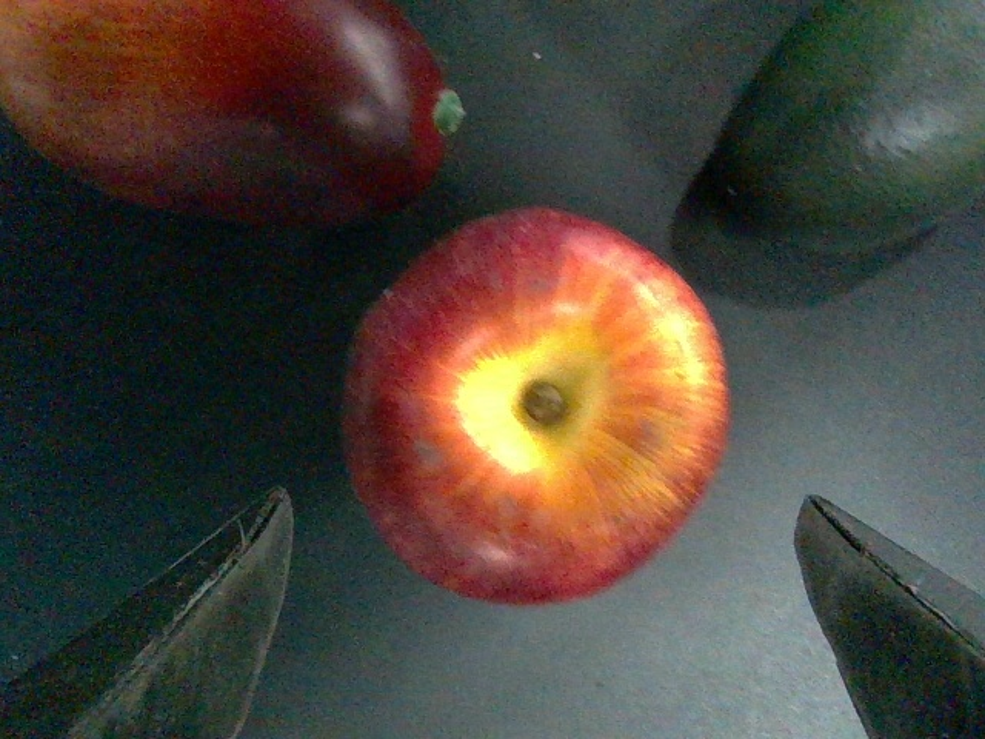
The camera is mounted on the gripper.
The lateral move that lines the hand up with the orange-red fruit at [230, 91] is 2.3 in left.
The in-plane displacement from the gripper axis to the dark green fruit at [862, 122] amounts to 2.5 in right and 2.1 in up.
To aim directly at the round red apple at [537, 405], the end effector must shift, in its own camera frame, up.
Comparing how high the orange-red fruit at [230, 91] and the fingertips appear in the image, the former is higher.
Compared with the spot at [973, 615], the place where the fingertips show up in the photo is higher.
